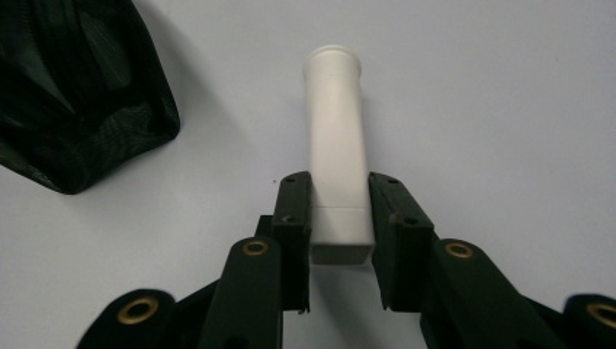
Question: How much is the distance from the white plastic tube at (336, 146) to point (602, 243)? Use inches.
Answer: 4.4 inches.

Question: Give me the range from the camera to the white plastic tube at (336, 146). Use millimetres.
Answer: 92 millimetres.

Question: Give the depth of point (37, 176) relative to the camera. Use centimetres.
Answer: 11.8 centimetres.

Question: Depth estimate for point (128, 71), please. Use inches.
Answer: 4.5 inches.

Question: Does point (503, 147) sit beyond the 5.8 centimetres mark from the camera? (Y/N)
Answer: Y.

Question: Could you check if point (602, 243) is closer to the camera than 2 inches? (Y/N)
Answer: N.

